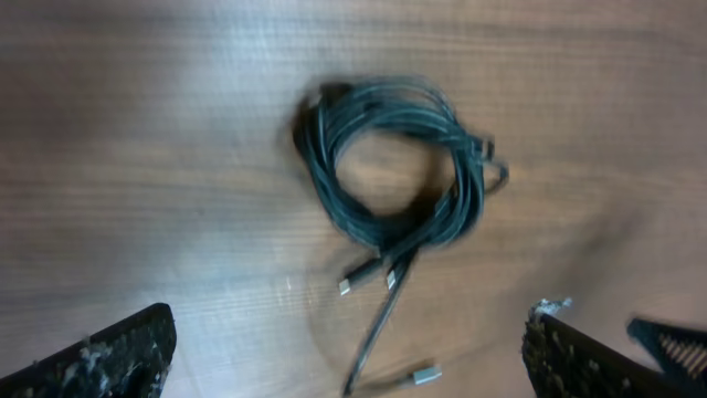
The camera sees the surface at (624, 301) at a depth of 442 millimeters.
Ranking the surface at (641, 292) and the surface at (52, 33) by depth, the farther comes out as the surface at (641, 292).
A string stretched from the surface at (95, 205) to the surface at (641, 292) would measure 578 millimeters.
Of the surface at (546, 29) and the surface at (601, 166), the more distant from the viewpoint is the surface at (601, 166).
